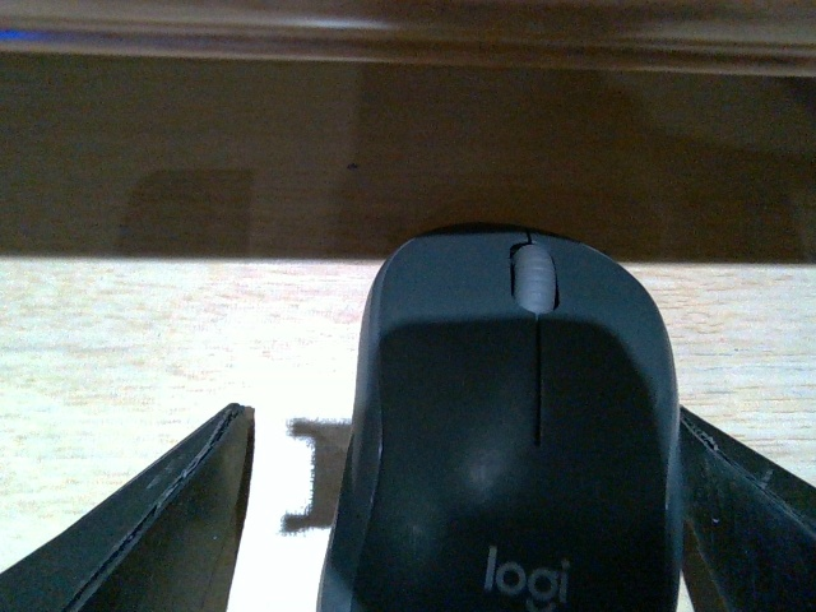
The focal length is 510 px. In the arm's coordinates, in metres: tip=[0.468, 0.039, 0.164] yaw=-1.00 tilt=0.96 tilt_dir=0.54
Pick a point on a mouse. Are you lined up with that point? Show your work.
Mouse: at (517, 434)
Where the gripper would land if it went straight down: (448, 425)
Gap right in the picture ≈ 0.009 m
Gap up in the picture ≈ -0.005 m
Picture right, in the arm's axes = (cos(yaw), sin(yaw)) = (cos(-1.00), sin(-1.00)) = (0.540, -0.841)
Picture up, in the arm's axes = (-sin(yaw), cos(yaw)) = (0.841, 0.540)
Move = gap right × picture right + gap up × picture up = 0.009 × (0.540, -0.841) + (-0.005) × (0.841, 0.540) = (0.001, -0.010) m
Goal = tip + move = (0.468, 0.039) + (0.001, -0.010) = (0.469, 0.029) m
Length of the move = √(0.001² + (-0.010)²) = 0.010 m
Lined up (within 0.02 m)? 0.010 < 0.02, so yes
